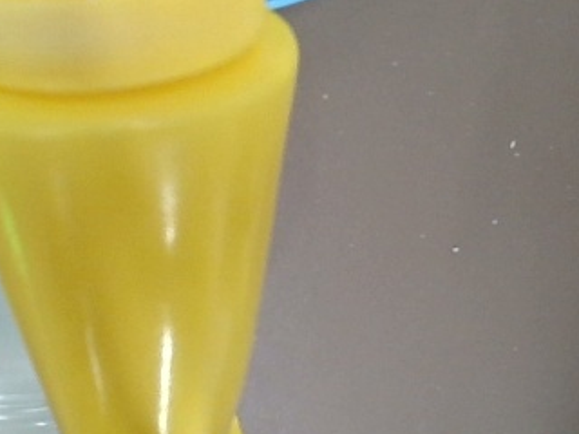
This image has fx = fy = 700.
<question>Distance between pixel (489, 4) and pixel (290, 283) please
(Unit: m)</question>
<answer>0.151</answer>
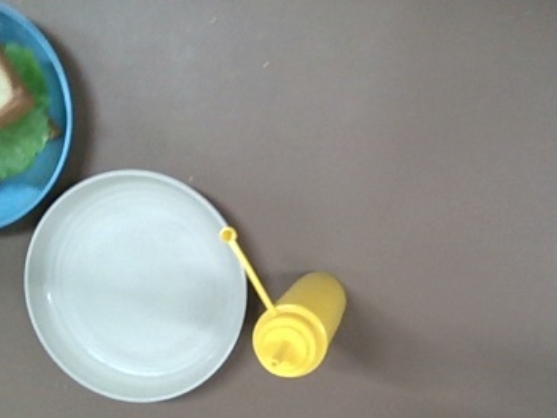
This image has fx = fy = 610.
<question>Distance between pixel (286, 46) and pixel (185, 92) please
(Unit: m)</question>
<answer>0.094</answer>
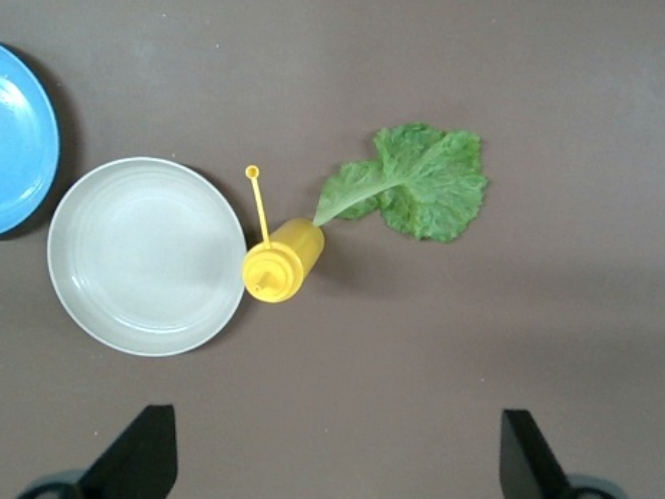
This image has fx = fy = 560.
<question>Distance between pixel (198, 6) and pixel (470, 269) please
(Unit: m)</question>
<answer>0.370</answer>
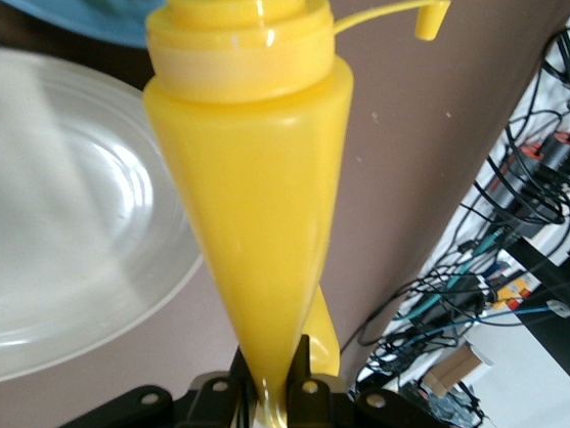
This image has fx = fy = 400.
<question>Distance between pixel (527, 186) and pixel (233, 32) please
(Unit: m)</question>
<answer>0.565</answer>
